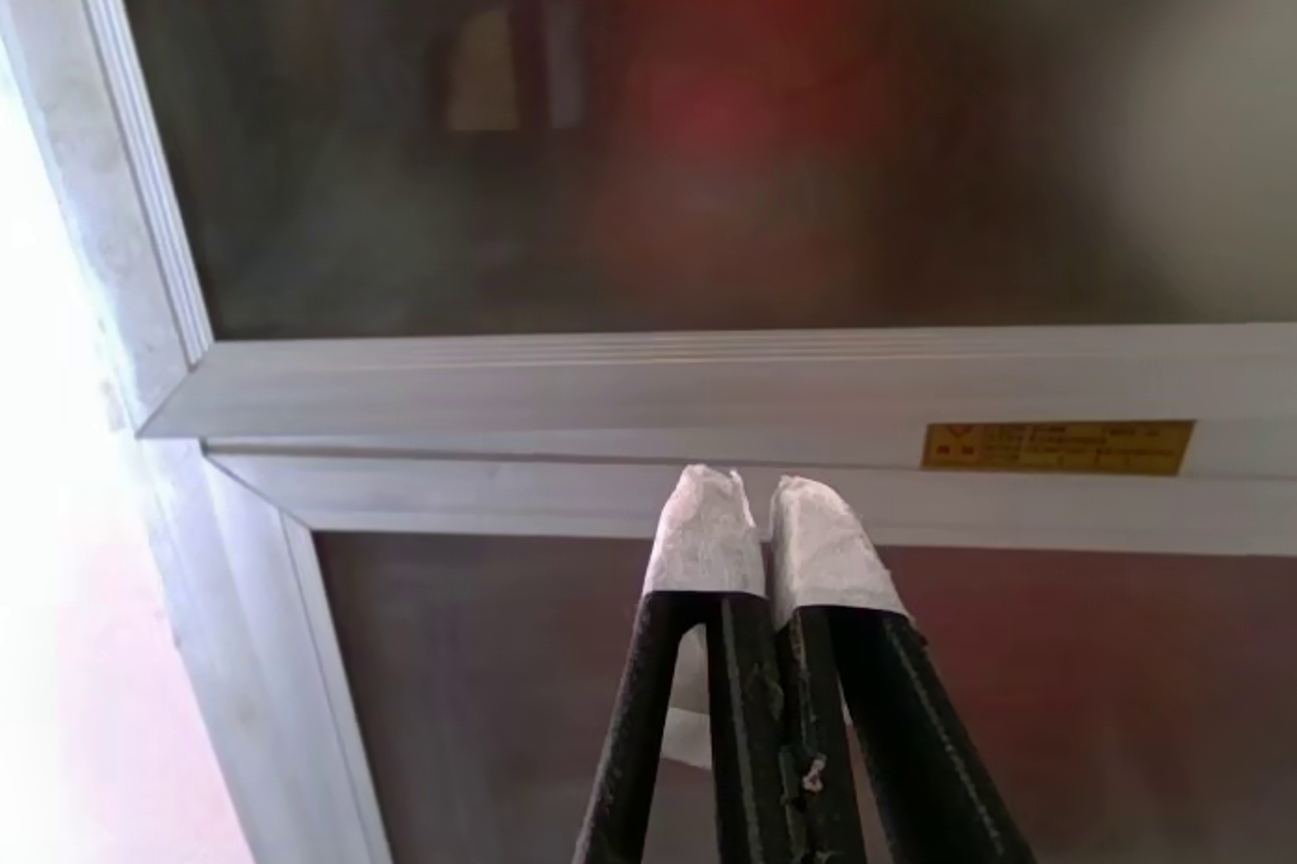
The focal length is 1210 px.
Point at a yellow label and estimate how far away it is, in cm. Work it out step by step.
Location: (1061, 445)
Endpoints: (924, 447), (1186, 447)
Size in pixels = 1186 - 924 = 262 px
Physical size ≈ 8.4 cm
Distance = focal length · physical size / size in pixels = 1210 · 8.4 / 262 = 38.8 cm
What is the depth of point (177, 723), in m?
0.854
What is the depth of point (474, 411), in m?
0.396
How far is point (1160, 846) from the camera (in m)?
0.527
